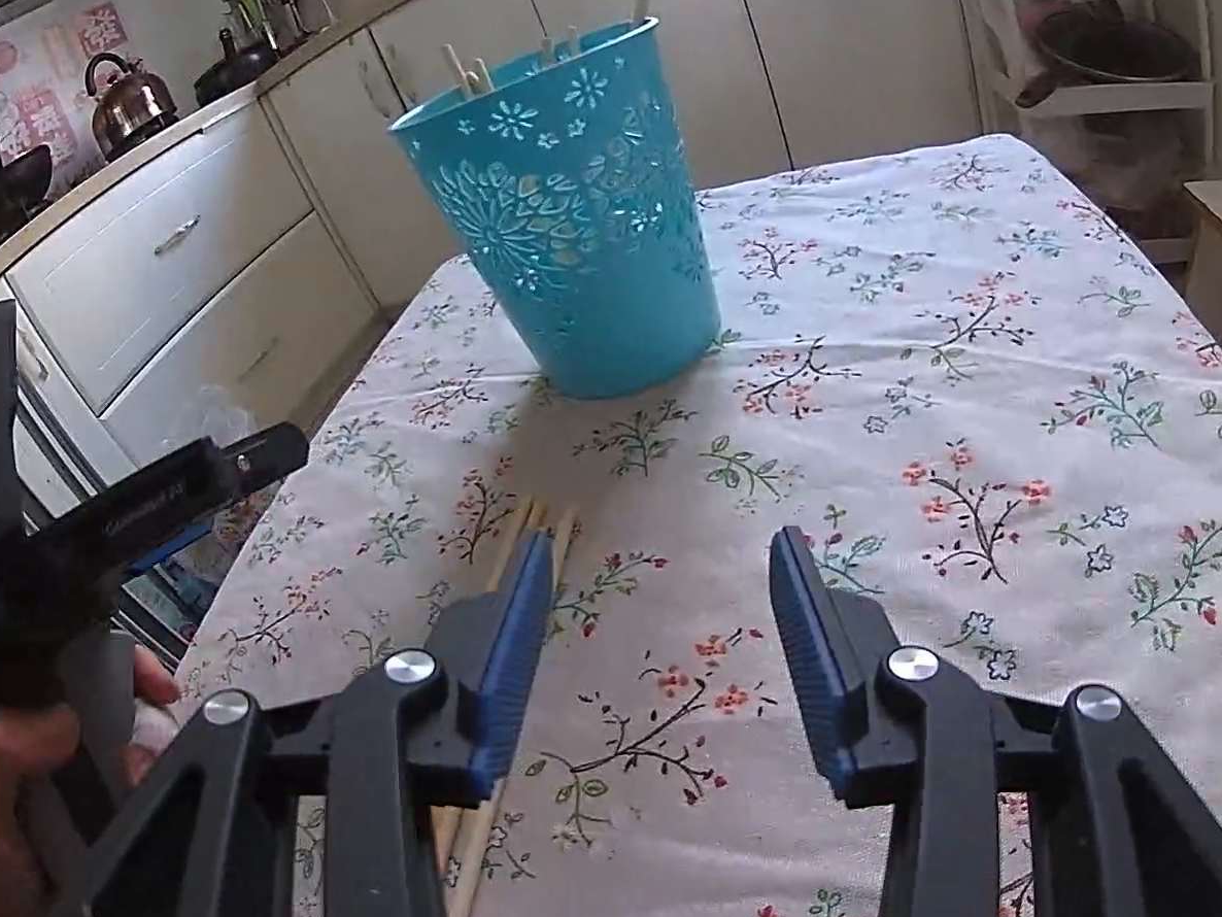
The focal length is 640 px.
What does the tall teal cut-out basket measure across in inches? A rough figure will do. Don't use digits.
four inches

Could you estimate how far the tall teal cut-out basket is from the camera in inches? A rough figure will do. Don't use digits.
nine inches

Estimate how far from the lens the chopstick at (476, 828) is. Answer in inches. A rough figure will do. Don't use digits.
six inches

